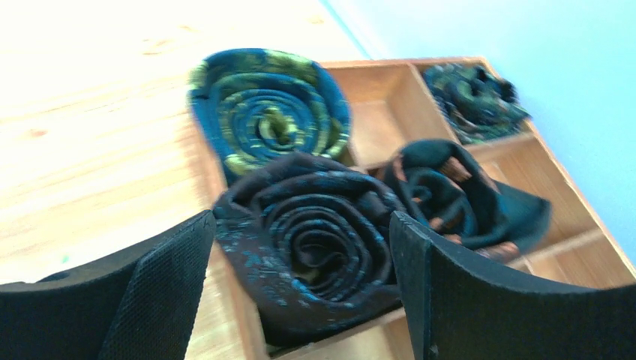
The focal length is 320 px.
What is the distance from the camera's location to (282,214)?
16.5 cm

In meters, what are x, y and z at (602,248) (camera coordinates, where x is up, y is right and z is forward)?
(-0.050, 0.206, 0.229)

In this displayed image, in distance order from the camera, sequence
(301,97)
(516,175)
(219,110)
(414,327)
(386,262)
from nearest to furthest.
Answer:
(414,327), (386,262), (219,110), (301,97), (516,175)

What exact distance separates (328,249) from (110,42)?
0.770ft

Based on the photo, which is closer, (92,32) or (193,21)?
(92,32)

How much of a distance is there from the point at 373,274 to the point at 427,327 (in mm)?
63

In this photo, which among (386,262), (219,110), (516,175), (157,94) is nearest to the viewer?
(386,262)

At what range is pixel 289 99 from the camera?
215mm

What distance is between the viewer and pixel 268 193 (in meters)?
0.159

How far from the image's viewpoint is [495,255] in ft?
0.522

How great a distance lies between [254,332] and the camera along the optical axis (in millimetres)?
144

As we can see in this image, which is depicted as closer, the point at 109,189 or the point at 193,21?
the point at 109,189

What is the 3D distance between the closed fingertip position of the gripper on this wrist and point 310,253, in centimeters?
3.3

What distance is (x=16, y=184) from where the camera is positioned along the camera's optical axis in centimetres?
18.8

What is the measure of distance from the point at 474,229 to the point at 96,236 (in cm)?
22.4

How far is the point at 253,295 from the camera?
0.468 ft

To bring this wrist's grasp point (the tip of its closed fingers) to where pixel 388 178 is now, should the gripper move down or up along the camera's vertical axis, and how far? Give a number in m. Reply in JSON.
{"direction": "up", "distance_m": 0.019}

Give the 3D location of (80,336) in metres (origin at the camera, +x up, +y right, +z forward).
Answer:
(-0.032, -0.047, 0.064)

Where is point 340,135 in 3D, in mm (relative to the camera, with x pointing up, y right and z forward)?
(26, 15, 194)

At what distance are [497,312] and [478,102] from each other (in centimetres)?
19.6

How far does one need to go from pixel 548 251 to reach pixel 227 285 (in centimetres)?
20.5

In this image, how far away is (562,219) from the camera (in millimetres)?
248

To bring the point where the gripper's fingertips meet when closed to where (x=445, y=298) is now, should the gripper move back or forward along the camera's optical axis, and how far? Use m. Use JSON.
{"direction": "back", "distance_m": 0.063}

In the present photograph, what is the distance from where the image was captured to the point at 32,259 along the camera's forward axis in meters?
0.173

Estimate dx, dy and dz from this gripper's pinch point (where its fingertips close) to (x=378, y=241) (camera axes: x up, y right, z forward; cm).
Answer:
(-1.3, 3.9, 1.7)

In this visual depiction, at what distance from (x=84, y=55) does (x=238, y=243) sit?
20.8 centimetres

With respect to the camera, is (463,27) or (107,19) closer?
(107,19)
